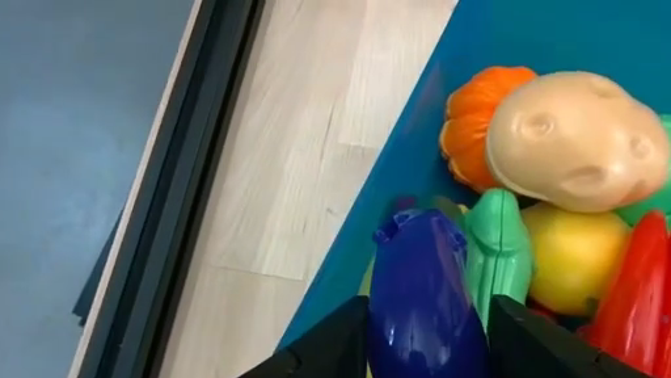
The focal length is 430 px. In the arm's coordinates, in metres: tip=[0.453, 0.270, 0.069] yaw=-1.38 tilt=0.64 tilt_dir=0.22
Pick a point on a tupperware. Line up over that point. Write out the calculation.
Tupperware: at (361, 250)
Spot straight below the gripper: (431, 314)
Gap right in the picture ≈ -0.019 m
Gap up in the picture ≈ 0.020 m
Picture right, in the arm's axes = (cos(yaw), sin(yaw)) = (cos(-1.38), sin(-1.38)) = (0.190, -0.982)
Picture up, in the arm's axes = (-sin(yaw), cos(yaw)) = (0.982, 0.190)
Move = gap right × picture right + gap up × picture up = -0.019 × (0.190, -0.982) + 0.020 × (0.982, 0.190) = (0.016, 0.022) m
Target = tip + move = (0.453, 0.270) + (0.016, 0.022) = (0.469, 0.292) m
Distance to move = √(0.016² + 0.022²) = 0.027 m
Already lined up (within 0.02 m)? 0.027 ≥ 0.02, so no
